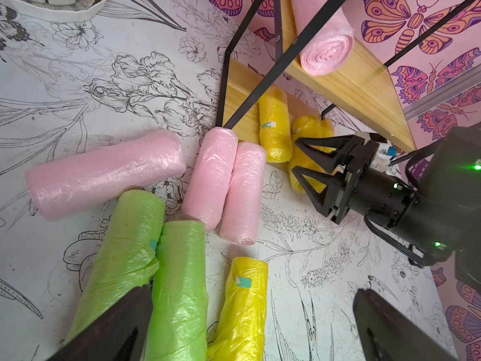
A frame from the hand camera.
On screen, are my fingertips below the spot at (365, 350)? Nope
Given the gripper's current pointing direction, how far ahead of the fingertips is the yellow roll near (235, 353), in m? 0.063 meters
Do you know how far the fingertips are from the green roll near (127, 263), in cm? 15.3 centimeters
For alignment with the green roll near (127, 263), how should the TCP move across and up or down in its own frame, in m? 0.114 meters to the left and 0.065 meters down
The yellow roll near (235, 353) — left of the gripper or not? Yep
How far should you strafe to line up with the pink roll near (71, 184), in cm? 16.7 centimeters to the left
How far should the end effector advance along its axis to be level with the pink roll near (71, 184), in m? 0.113 meters
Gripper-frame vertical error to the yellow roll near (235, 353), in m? 0.168 meters down
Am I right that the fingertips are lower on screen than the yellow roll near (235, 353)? Nope
